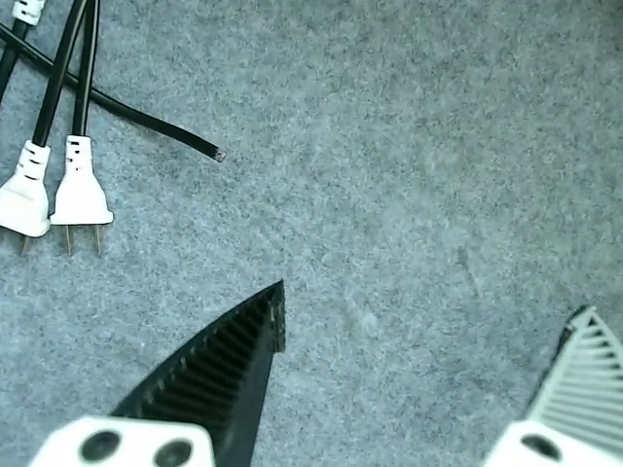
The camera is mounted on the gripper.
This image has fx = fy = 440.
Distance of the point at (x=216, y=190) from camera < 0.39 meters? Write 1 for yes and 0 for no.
1
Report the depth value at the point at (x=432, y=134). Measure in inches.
8.9 inches
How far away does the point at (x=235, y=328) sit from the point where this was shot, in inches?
4.3 inches
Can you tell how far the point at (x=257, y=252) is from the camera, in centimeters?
22.0 centimeters
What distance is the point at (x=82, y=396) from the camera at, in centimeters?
21.7 centimeters
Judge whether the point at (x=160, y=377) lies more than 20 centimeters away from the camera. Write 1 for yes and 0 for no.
0
